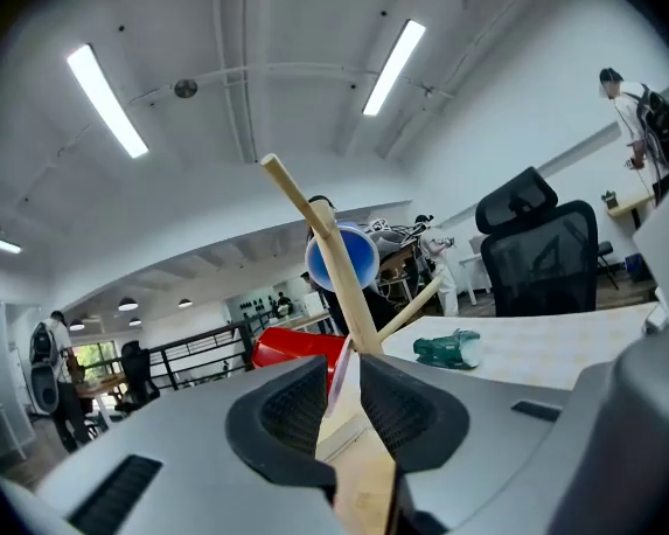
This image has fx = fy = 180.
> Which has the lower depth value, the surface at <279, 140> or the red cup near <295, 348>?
the red cup near <295, 348>
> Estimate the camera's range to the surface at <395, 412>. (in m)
approximately 0.07m
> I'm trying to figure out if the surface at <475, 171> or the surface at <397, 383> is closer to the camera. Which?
the surface at <397, 383>
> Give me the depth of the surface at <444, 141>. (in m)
approximately 2.53m
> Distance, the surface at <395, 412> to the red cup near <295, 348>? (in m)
approximately 0.09m
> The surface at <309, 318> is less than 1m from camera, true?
no
